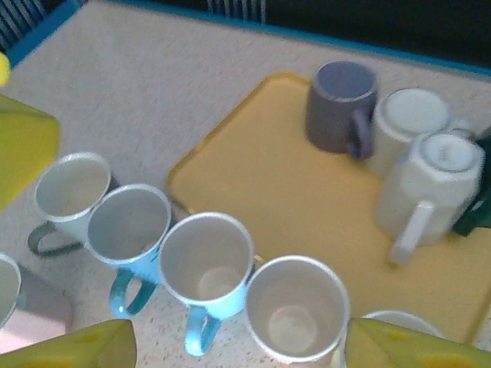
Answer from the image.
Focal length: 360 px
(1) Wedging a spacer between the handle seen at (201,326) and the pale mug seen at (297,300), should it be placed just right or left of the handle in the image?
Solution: Right
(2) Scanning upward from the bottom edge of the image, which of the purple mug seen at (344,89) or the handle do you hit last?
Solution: The purple mug
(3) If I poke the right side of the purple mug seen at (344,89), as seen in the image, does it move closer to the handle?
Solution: Yes
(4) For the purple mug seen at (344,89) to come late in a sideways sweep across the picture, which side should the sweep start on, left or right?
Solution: Left
